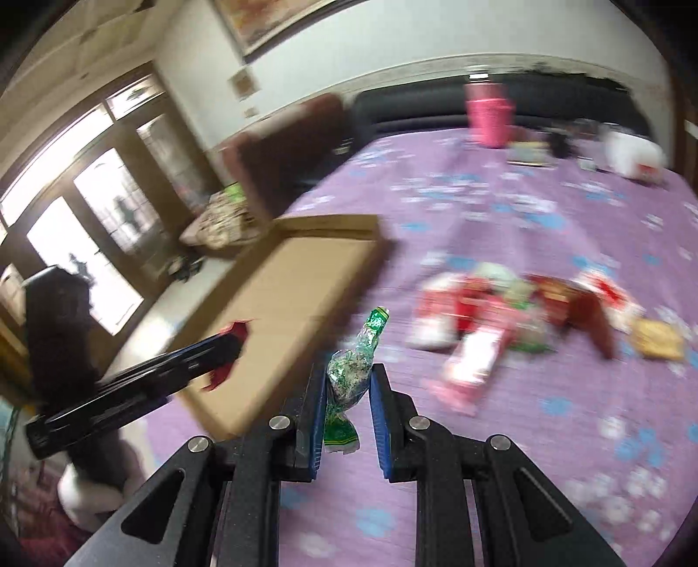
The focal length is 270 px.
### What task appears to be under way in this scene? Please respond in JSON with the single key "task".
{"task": "moving wrapped items from the bed into an open cardboard box"}

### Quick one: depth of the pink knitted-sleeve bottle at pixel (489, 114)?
378 millimeters from the camera.

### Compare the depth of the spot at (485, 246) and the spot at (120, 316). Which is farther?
It's the spot at (120, 316).

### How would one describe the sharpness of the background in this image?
Blurred by motion

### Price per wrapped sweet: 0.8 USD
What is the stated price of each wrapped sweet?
0.8 USD

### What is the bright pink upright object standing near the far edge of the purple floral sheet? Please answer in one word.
Bottle

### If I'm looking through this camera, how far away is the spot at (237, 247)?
It's about 1810 millimeters away.

